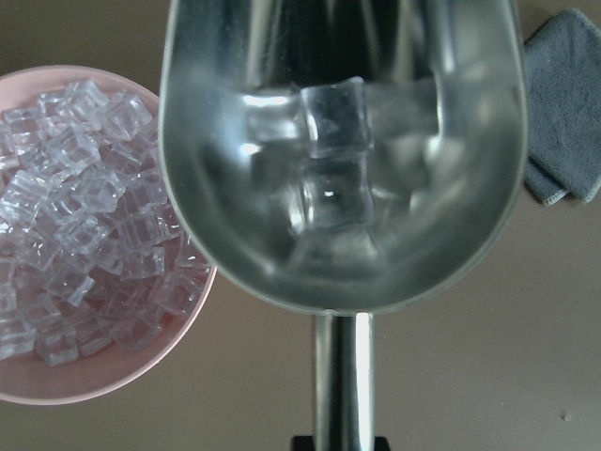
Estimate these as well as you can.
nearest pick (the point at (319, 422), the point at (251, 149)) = the point at (319, 422)
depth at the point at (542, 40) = 36.1 cm
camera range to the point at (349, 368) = 9.8 cm
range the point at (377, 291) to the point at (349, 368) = 2.3 cm
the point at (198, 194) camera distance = 12.5 cm
